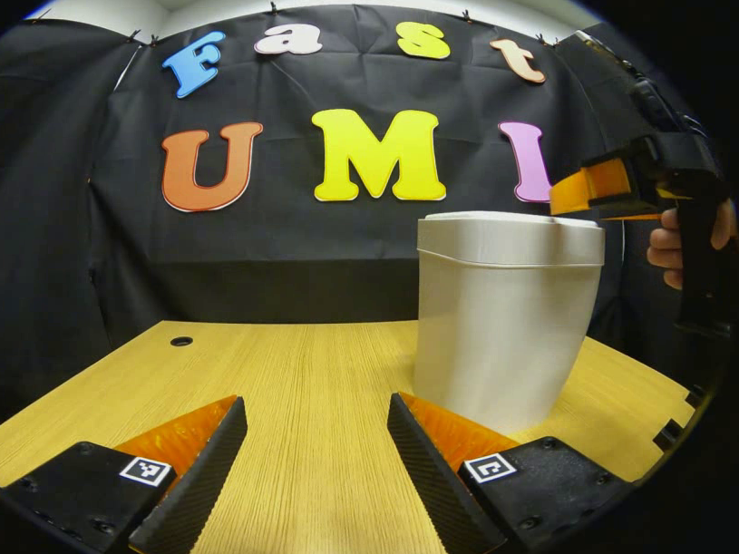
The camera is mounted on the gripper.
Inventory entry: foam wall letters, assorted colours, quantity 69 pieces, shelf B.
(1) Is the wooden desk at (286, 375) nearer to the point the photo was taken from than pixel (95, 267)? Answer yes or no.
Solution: Yes.
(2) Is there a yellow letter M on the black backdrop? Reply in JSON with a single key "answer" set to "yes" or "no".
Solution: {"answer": "yes"}
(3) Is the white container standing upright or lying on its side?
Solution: Standing upright
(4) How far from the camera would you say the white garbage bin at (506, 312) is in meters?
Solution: 0.239 meters.
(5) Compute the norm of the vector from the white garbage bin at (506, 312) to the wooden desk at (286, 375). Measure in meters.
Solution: roughly 0.343 meters
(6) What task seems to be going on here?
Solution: Someone seems to be using hand-held grippers to work with the white bin on the table.
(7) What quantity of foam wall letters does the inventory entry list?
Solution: 69 pieces
